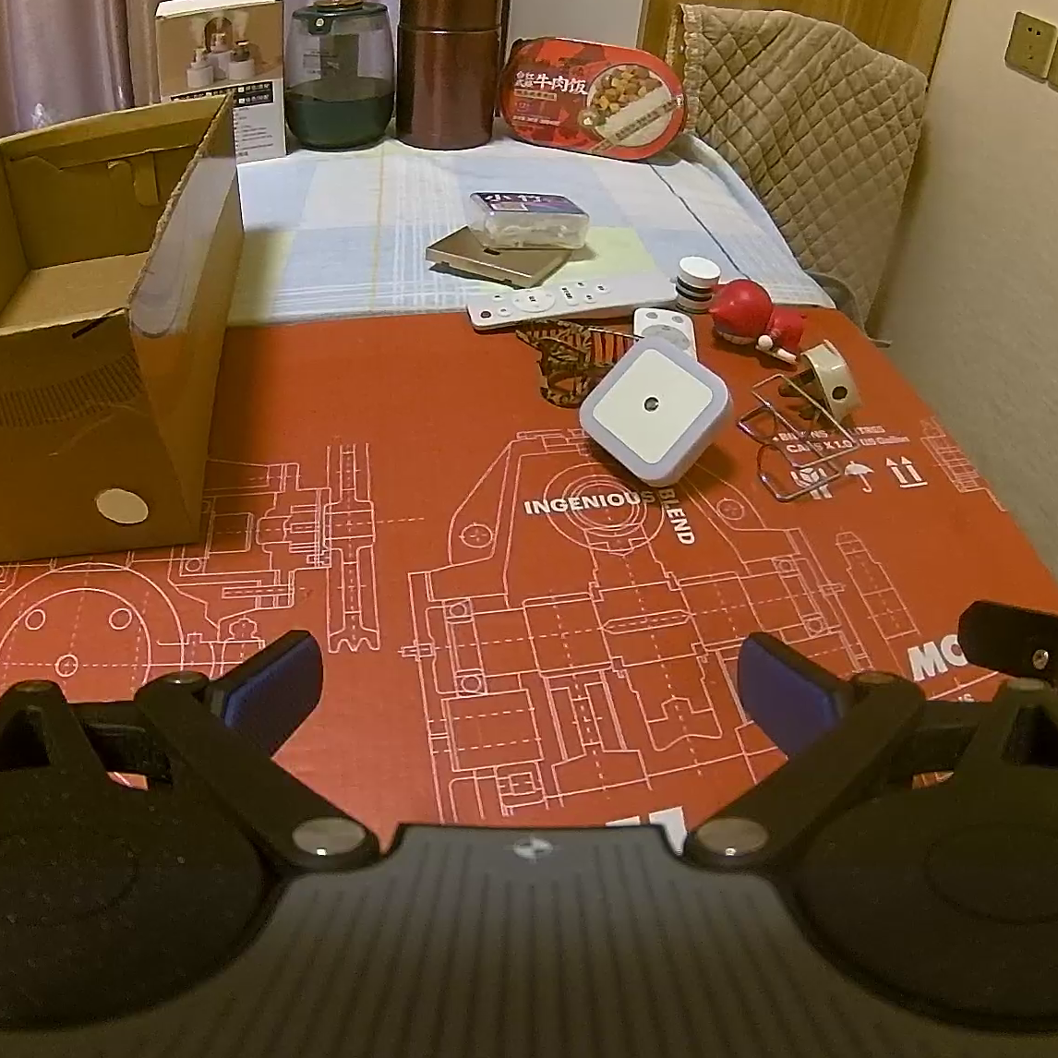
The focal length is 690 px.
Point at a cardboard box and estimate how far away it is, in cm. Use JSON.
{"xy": [13, 374], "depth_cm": 20.9}
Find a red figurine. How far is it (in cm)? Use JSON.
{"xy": [741, 311], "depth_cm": 43.7}
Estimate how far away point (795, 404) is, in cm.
42.2
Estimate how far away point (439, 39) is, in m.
0.611
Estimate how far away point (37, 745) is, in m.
0.073
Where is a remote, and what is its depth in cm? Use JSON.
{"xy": [583, 299], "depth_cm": 45.7}
